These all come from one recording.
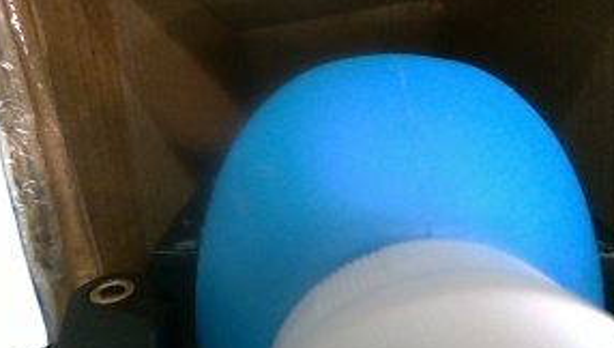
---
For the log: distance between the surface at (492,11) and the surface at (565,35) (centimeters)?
4.4 centimeters
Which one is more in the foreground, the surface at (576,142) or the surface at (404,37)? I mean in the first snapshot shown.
the surface at (576,142)
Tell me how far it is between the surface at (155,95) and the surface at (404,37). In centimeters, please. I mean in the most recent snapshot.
13.5 centimeters
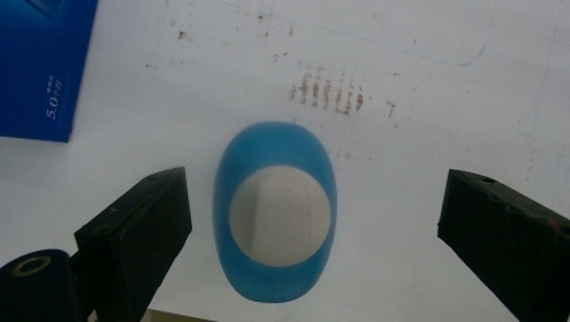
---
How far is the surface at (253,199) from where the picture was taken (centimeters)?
8.6 centimeters
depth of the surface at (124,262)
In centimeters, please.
6.1 centimeters
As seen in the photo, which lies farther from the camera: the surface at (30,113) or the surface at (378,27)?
the surface at (378,27)
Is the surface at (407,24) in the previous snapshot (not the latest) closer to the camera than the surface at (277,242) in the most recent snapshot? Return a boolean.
false
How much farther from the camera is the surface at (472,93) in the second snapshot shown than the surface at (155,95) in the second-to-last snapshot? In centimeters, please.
20.0 centimeters
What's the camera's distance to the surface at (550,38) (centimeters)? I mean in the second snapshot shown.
30.5 centimeters
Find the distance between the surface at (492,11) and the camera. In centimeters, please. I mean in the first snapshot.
14.0 centimeters
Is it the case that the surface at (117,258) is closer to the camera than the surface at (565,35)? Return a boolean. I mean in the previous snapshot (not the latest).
true
